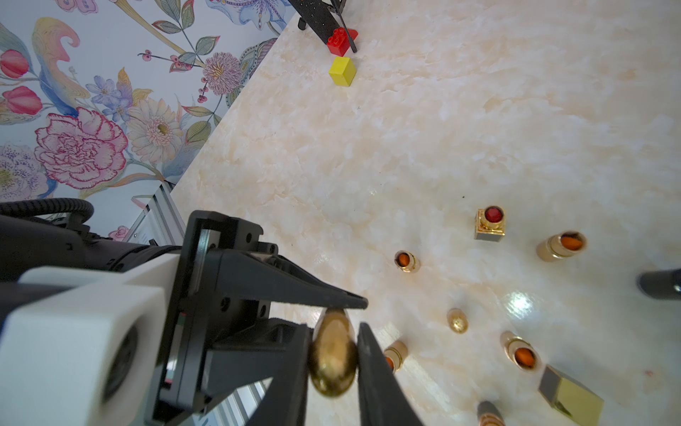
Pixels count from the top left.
Q: Is point column 372, row 295 less than 44 cm away from where the picture was taken?
A: yes
Q: how far past point column 342, row 338 is point column 267, row 220, depth-wise
A: 31.6 cm
Q: which is nearer, point column 290, row 17 or point column 64, row 97
A: point column 64, row 97
Q: Tell me the distance between the camera and point column 257, row 56.
A: 58.8 cm
Q: Point column 164, row 140 — depth?
A: 55.2 cm
Q: Report the point-to-point distance between point column 257, row 56 and point column 267, row 220.
A: 41.8 cm
Q: distance from point column 164, row 140 to point column 372, row 295?
A: 56.5 cm
